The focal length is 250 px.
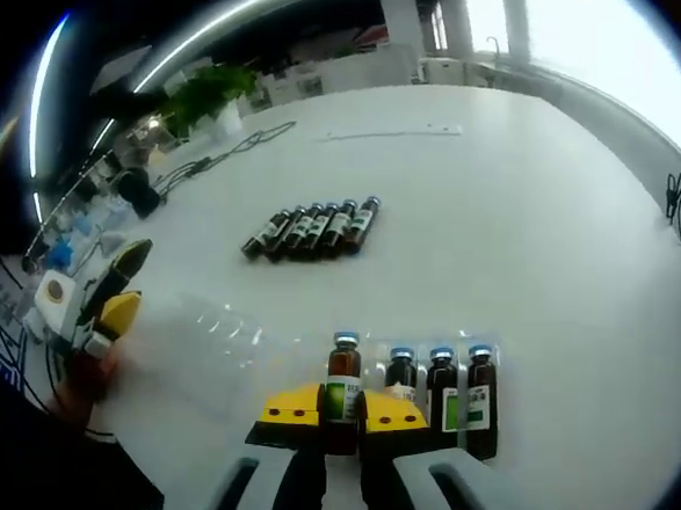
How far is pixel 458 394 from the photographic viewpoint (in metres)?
0.12

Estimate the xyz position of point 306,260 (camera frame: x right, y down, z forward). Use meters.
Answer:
(-0.031, 0.005, 0.226)

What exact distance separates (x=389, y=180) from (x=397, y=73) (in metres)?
1.02

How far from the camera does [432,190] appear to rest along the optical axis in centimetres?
25.7

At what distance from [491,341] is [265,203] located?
30.6 cm

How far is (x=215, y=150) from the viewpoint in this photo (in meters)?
0.68

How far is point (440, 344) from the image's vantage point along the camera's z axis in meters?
0.14

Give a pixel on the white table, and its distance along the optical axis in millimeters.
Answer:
[524,217], 199 millimeters

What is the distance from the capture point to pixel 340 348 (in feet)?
0.39

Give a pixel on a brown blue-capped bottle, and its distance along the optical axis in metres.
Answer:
(342, 380), 0.105 metres

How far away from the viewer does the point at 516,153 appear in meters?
0.29

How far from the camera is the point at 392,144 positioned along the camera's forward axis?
0.37 meters

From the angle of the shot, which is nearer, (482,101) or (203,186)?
(203,186)

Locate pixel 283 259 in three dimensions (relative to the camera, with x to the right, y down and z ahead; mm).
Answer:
(-55, 4, 234)

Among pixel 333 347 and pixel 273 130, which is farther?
pixel 273 130

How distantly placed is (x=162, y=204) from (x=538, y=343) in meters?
0.72

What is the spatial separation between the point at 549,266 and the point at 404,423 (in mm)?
186

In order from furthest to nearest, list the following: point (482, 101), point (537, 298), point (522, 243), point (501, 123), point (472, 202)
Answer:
point (482, 101)
point (501, 123)
point (472, 202)
point (522, 243)
point (537, 298)

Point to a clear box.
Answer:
(488, 340)

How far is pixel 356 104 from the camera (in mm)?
621
